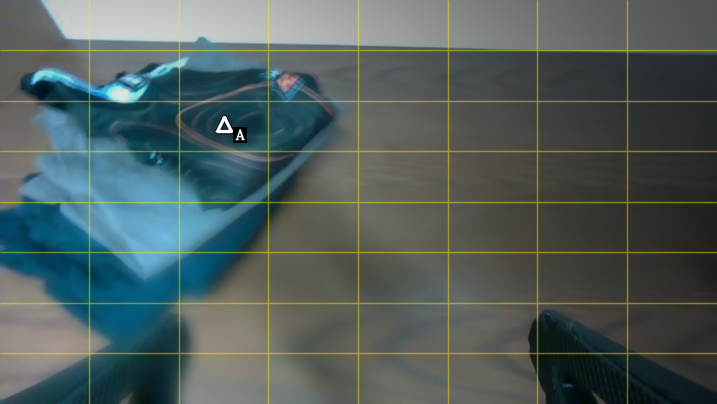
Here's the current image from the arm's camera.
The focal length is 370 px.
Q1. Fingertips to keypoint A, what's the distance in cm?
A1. 33.2

